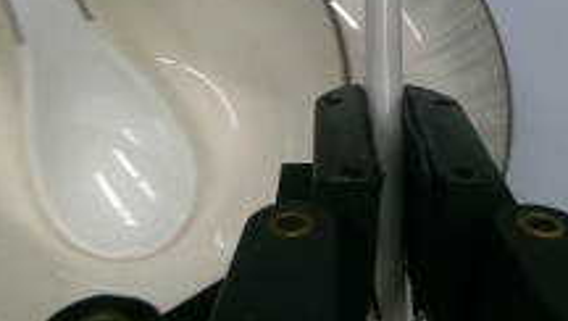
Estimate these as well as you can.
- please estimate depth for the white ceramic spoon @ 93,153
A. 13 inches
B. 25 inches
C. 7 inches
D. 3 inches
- C
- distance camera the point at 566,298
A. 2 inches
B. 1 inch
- A
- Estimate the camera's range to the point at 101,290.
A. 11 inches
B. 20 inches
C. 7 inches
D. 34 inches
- C
